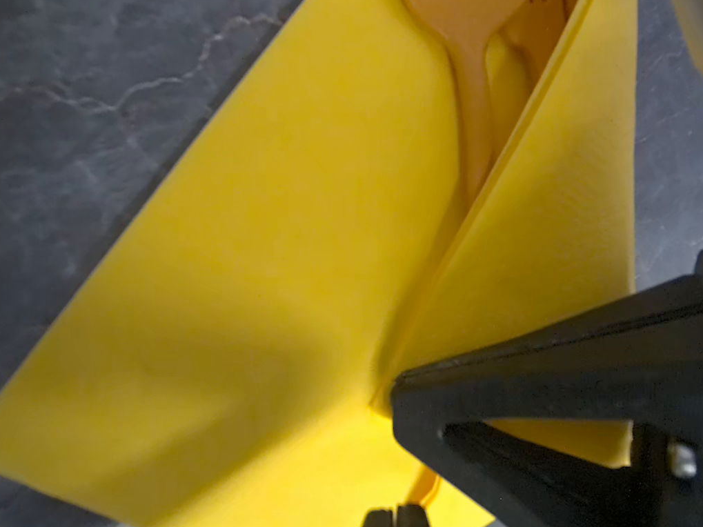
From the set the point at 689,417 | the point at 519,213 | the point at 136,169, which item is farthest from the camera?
the point at 519,213

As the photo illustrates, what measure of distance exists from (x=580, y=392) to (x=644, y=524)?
34mm

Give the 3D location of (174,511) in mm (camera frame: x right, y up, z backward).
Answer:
(-40, -53, -108)

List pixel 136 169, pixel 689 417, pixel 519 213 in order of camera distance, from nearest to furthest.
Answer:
pixel 689 417 < pixel 136 169 < pixel 519 213

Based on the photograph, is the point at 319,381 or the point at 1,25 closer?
the point at 1,25

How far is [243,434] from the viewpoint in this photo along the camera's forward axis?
0.366ft

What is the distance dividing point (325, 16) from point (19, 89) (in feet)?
0.195

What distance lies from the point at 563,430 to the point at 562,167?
6.2 centimetres

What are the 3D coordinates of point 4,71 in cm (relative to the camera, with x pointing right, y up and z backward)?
(-5.9, 3.1, -8.5)

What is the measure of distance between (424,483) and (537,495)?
1.59 inches

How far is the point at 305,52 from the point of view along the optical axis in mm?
104

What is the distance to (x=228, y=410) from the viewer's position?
0.358ft

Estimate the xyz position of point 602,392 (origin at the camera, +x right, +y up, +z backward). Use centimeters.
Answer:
(4.7, -2.2, -8.3)

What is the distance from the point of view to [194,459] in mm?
108

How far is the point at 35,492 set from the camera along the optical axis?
0.321 ft

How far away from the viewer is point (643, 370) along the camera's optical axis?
0.256 feet

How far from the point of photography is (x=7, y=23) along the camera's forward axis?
0.084 m

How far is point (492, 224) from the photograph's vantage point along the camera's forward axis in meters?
0.117

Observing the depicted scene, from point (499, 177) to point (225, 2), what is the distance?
0.071 m

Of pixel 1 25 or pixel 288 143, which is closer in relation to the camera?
pixel 1 25

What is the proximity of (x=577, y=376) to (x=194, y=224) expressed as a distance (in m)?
0.082

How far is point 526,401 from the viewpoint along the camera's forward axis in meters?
0.094
